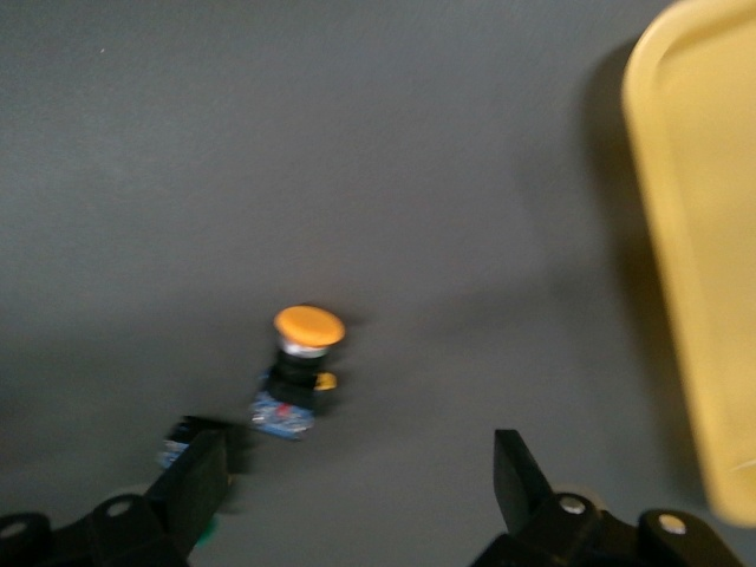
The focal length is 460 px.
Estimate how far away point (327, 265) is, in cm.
28.5
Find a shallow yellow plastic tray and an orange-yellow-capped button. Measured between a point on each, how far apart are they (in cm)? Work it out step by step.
Shallow yellow plastic tray: pixel (689, 95), depth ≈ 25.6 cm
Orange-yellow-capped button: pixel (313, 327), depth ≈ 27.4 cm
Gap across the image ≈ 25.3 cm
Depth gap = 27.4 - 25.6 = 1.8 cm
Distance = √(gap across the image² + depth gap²) = √(25.3² + 1.8²) = 25.4 cm
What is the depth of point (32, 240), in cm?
27.6
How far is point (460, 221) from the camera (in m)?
0.28
